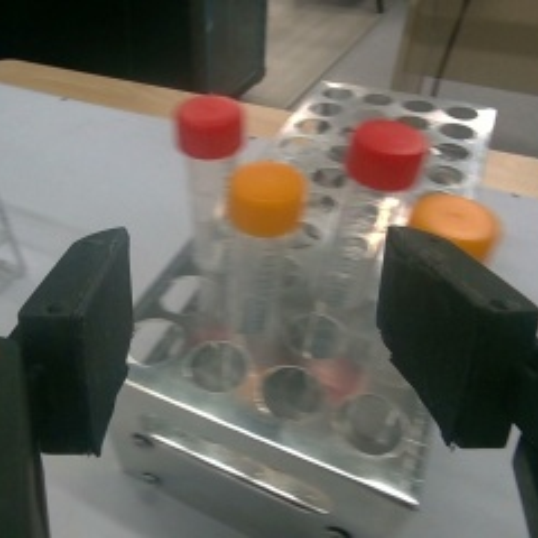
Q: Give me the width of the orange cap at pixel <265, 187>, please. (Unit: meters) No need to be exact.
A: 0.02
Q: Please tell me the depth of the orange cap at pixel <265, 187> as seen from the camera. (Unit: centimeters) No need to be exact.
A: 13
